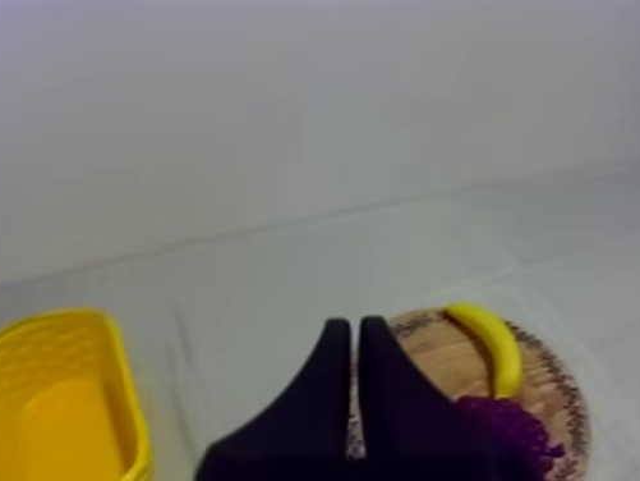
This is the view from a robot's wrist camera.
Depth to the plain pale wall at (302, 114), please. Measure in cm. 68.6 cm
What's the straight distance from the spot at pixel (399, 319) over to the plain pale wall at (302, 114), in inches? 12.5 in
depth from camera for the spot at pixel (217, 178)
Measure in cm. 70.0 cm
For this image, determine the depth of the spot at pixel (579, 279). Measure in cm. 74.4 cm
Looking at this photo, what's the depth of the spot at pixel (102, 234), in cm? 68.3 cm
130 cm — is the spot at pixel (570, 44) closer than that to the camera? yep
